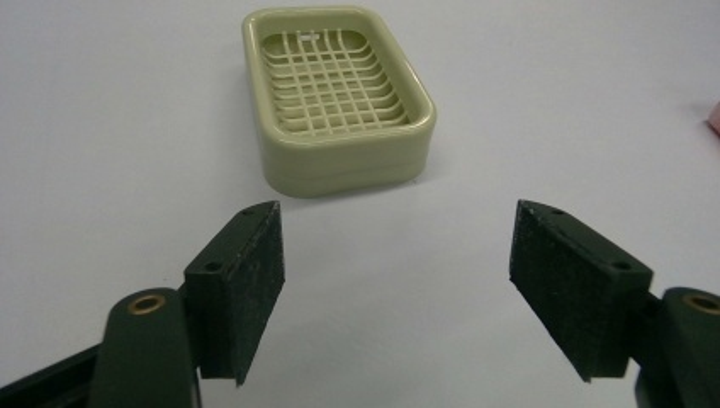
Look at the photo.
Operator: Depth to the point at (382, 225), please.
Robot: 6.9 inches from the camera.
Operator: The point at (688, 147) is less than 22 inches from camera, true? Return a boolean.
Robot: True
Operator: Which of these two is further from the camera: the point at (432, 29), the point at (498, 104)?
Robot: The point at (432, 29).
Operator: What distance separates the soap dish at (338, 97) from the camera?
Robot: About 8.2 inches from the camera.
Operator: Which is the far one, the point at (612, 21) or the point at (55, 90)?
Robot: The farther one is the point at (612, 21).
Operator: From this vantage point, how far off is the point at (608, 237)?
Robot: Approximately 7.2 inches.
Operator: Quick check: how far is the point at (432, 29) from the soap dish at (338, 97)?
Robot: Just about 5.2 inches.
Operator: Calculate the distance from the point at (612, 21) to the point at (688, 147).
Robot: Estimated: 6.3 inches.
